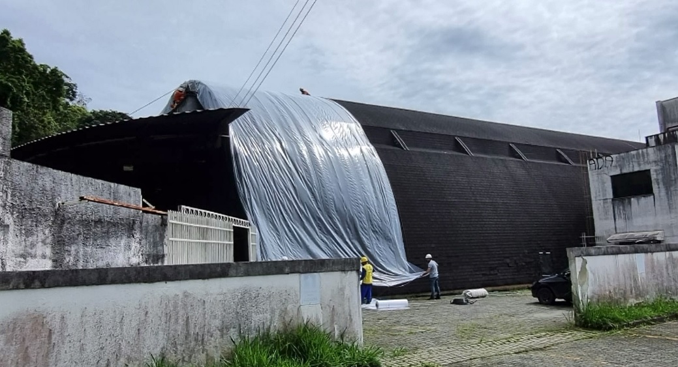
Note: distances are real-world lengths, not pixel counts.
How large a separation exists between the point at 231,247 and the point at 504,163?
14050 millimetres

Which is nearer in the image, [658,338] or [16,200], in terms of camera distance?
[16,200]

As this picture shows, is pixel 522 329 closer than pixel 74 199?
No

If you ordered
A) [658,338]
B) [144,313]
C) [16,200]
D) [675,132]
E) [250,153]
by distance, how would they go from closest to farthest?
[144,313] → [16,200] → [658,338] → [250,153] → [675,132]

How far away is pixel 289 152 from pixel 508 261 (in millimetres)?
9237

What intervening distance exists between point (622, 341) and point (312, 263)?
5292 millimetres

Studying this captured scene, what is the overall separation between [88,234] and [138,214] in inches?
46.1

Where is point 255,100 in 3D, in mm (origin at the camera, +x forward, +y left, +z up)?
(17672, 2606, 2585)

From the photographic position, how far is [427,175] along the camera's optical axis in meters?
19.5

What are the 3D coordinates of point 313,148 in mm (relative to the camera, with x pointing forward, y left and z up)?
(16766, 753, 1043)

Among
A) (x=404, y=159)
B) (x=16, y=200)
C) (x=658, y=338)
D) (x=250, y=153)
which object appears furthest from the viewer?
(x=404, y=159)

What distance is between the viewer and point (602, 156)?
2361 centimetres

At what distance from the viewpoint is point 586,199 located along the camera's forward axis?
2470 centimetres

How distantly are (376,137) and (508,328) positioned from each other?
427 inches

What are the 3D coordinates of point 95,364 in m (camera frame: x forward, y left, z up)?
(4.80, 2.06, -1.54)

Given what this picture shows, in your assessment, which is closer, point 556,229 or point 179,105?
point 179,105

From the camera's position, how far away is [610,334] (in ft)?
30.3

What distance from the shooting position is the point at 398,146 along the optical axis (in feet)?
66.3

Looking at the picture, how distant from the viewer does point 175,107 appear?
1697 centimetres

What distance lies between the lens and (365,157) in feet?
58.7

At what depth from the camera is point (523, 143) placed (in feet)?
84.4

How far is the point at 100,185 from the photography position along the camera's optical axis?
9180mm

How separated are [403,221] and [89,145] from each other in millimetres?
9231
